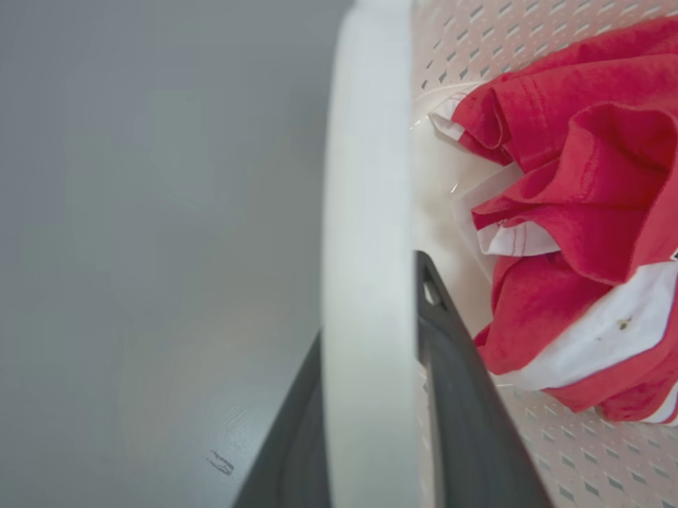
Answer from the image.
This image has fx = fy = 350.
direct distance point column 121, row 474–point column 438, row 65 (inches): 11.0
point column 466, row 180 to point column 72, row 258 straight line (inches): 8.1
range to point column 68, row 202 (inches): 7.4
which nearer point column 466, row 180 vs point column 539, row 207: point column 539, row 207
point column 438, row 65/point column 72, row 258 closer to camera: point column 438, row 65
camera-nearest of point column 121, row 474 and point column 611, row 185: point column 611, row 185
distance between point column 611, row 185 and point column 539, row 207 (inches): 1.0
